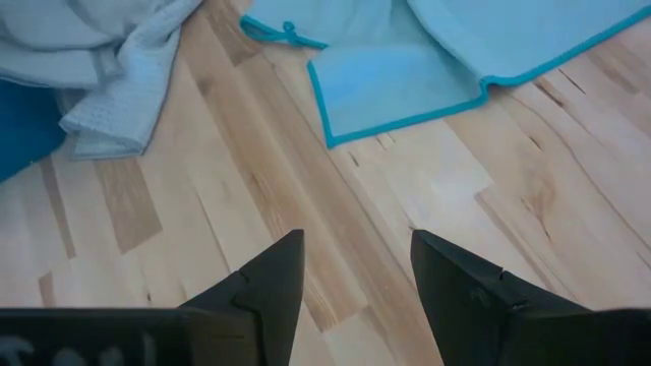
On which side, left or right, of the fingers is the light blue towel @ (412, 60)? Right, no doubt.
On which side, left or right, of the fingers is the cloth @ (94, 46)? Left, no doubt.
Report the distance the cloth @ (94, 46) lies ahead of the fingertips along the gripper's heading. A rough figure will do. 29 cm along the approach axis.
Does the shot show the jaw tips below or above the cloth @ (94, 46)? In the shot, the jaw tips are below the cloth @ (94, 46).
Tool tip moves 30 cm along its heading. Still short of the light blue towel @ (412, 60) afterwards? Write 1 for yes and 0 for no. 0
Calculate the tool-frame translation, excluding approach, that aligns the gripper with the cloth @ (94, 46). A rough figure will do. Go 26 cm left and 7 cm up.
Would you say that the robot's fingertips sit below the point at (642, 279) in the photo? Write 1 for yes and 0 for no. 0.
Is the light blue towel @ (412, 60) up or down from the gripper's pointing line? Move the gripper up.
